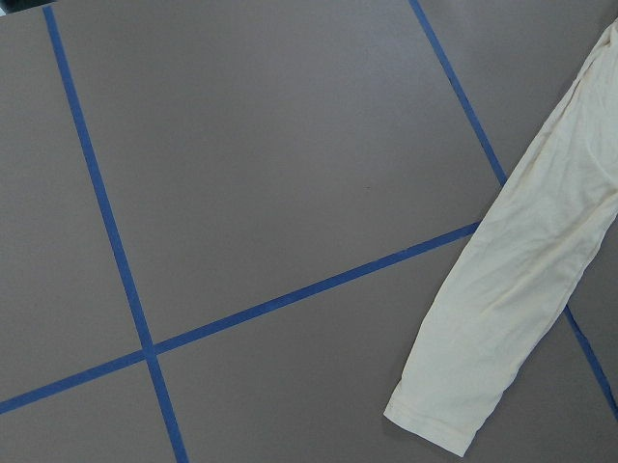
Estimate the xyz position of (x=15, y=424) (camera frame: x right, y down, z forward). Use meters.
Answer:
(-0.259, 0.168, 0.393)

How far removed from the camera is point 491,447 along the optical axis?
421 millimetres

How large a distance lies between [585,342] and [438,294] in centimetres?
15.7

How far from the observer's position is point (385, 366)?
430 mm

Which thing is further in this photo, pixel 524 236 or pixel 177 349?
pixel 524 236

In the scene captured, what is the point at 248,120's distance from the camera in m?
0.478

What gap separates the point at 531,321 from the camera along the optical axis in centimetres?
44.6

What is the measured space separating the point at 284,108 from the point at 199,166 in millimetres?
111

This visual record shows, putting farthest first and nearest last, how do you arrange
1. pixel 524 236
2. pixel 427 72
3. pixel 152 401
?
1. pixel 427 72
2. pixel 524 236
3. pixel 152 401

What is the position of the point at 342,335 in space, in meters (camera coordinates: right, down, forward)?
(0.032, 0.098, 0.434)

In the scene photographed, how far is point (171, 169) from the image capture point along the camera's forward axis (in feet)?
1.504

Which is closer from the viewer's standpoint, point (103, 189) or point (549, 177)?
point (103, 189)

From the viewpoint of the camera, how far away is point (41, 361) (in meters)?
0.407

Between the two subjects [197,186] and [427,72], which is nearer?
[197,186]

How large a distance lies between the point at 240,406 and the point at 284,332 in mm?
77

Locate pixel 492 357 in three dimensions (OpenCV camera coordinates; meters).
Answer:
(0.177, 0.119, 0.434)

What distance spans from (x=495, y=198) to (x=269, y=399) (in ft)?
1.019

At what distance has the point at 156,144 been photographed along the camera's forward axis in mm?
463

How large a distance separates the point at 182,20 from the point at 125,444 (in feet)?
1.433

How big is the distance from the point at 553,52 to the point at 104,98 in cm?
51.2

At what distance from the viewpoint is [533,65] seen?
52.3cm

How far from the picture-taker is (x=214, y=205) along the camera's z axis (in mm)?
453

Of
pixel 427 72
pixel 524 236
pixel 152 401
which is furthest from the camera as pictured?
pixel 427 72
